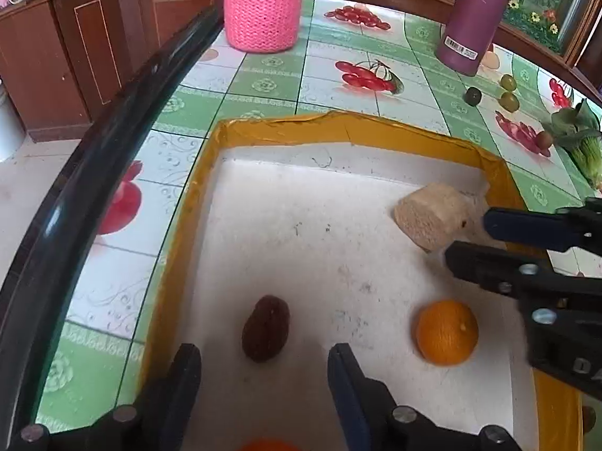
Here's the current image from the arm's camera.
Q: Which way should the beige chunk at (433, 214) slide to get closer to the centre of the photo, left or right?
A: left
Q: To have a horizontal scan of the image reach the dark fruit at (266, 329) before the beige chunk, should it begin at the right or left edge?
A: left
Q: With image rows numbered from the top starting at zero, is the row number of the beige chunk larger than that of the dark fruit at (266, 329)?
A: no
